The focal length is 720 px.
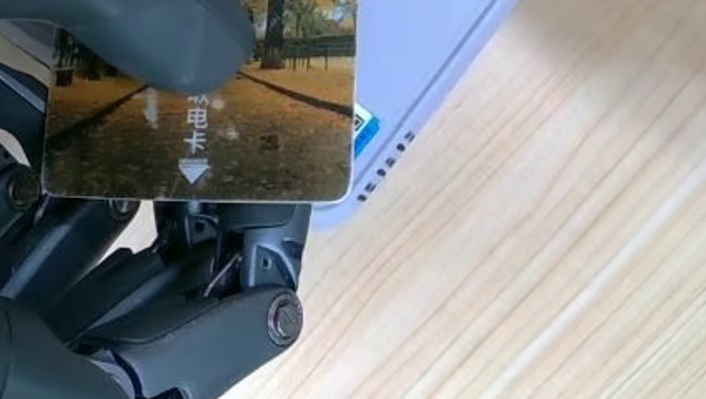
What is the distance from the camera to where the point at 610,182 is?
23.0cm

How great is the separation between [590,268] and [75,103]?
172mm

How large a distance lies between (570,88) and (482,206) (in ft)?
0.137

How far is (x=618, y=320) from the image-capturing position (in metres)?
0.247

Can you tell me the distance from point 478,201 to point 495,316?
3.9cm

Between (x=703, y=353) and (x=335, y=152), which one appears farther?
(x=703, y=353)

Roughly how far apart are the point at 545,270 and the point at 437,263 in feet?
0.116

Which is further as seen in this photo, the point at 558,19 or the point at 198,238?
the point at 558,19

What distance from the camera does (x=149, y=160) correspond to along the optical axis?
0.124 metres

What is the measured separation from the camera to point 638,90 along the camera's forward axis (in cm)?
22.1

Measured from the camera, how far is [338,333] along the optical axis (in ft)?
0.729

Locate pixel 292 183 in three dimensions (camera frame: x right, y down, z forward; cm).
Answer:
(-1.1, -0.3, 12.5)

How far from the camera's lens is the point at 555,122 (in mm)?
219

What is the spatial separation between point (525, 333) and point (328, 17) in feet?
0.488

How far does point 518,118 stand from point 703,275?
8.5 cm

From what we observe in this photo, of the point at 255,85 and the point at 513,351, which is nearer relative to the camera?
the point at 255,85

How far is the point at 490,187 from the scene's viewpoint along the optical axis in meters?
0.220

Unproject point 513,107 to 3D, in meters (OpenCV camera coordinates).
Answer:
(0.045, -0.027, 0.214)

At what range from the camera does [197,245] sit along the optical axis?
0.134 m

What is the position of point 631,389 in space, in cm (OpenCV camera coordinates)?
(9.0, 6.3, 25.8)

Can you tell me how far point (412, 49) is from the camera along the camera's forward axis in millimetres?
173
